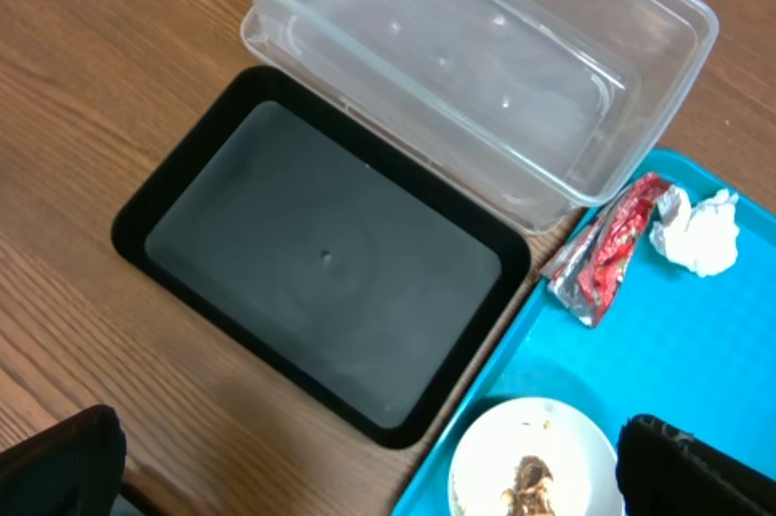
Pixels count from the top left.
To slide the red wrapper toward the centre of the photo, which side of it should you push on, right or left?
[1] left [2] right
2
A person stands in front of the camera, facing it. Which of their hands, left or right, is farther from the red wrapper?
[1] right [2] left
1
